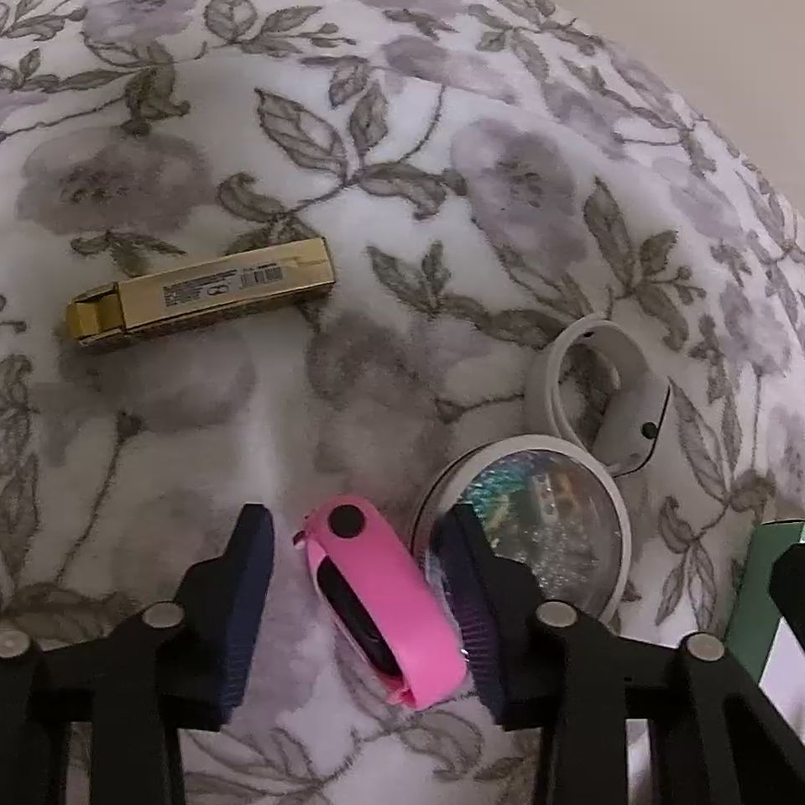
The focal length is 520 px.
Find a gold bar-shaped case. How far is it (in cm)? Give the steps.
Position in the image: (250, 281)
Opposite edges: (193, 264), (207, 323)
Span in the image = √((207 - 193)² + (323 - 264)²) = 61 px
Actual span ≈ 1.8 cm
Depth = focal length · actual span / span in the image = 520 · 1.8 / 61 = 15.3 cm
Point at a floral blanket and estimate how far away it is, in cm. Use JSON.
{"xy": [68, 81], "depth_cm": 17.4}
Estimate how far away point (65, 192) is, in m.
0.16
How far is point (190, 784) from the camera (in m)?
0.12
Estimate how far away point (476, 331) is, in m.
0.18
